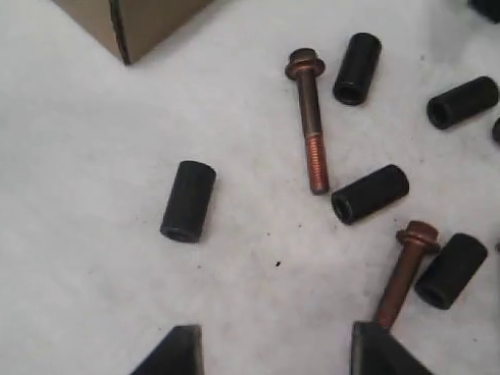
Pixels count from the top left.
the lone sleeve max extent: 3.5 centimetres
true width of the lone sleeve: 1.7 centimetres
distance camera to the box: 22.2 centimetres
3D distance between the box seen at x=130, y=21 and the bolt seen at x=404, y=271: 16.2 centimetres
